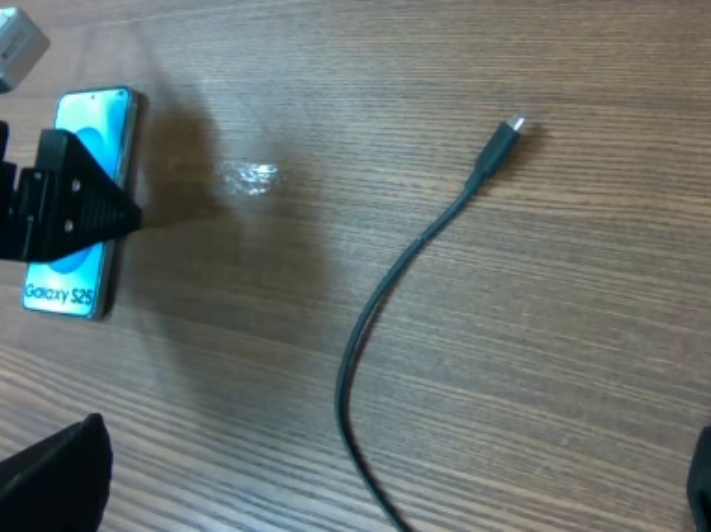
**Question:** In the left-right direction, how far is the phone from the fingers? I need it in millimeters.
**Answer:** 204 to the left

**Question:** What advance is still needed to bring the fingertips level with the phone? I need it in millimeters. Digits only.
**Answer:** 244

